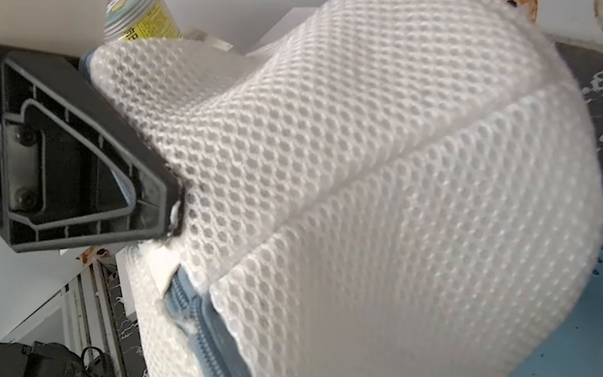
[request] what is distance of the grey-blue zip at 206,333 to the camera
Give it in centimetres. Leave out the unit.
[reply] 9.4
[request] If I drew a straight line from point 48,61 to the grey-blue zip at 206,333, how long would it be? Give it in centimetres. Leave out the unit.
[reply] 11.6
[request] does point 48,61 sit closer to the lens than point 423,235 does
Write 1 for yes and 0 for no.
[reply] 0
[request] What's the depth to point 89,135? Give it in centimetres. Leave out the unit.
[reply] 12.6
